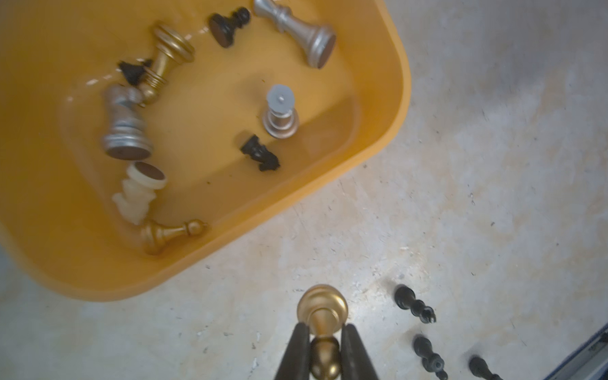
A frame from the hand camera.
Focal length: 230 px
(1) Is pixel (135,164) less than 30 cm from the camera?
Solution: Yep.
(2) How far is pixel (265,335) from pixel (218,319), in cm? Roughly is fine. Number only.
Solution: 4
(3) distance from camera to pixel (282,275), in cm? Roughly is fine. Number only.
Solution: 20
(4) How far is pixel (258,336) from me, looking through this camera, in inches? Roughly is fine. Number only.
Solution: 8
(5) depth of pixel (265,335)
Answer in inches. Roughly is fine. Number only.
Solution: 8
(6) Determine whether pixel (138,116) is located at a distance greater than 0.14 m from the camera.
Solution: Yep.
